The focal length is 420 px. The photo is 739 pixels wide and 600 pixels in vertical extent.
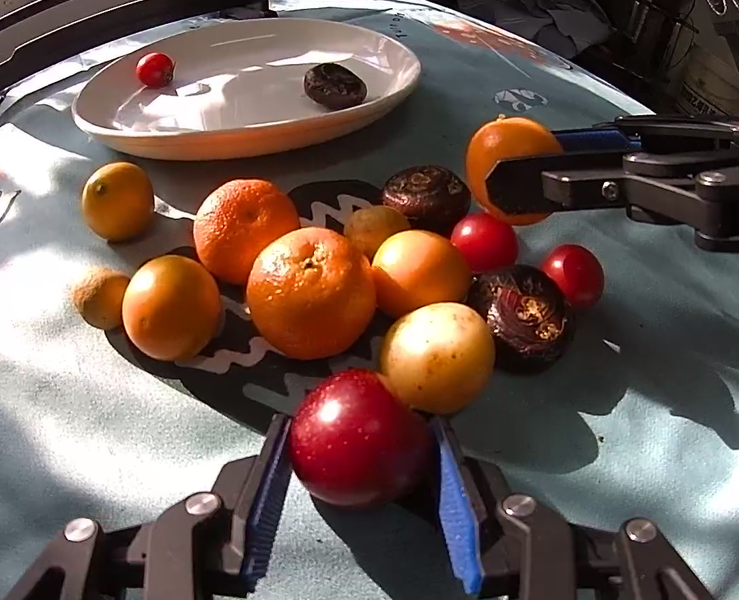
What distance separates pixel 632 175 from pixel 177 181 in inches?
8.50

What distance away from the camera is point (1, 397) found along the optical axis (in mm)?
122

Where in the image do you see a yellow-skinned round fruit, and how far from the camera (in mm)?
[437, 356], 125 mm

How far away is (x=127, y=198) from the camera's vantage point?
16.6 centimetres

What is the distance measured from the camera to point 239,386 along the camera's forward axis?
143mm

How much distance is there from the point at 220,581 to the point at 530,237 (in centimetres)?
20.3

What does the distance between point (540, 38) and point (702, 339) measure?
3.313 ft

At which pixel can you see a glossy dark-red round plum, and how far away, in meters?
(359,446), 0.098 meters

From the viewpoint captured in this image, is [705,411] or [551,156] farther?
[705,411]

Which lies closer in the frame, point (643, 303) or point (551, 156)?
point (551, 156)

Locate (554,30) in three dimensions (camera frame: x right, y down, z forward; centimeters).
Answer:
(48.0, -70.2, 84.4)

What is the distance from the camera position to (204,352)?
0.496 feet

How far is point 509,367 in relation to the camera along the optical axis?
0.500 feet

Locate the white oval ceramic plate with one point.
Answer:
(400, 91)

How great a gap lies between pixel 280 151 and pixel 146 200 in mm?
77

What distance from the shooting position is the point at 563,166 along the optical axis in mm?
114

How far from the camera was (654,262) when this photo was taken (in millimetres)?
207

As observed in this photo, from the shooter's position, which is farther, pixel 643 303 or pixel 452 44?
pixel 452 44

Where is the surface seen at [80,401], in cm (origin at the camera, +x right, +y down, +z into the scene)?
(-11.0, 3.8, 12.9)

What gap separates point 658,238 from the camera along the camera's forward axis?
221 mm
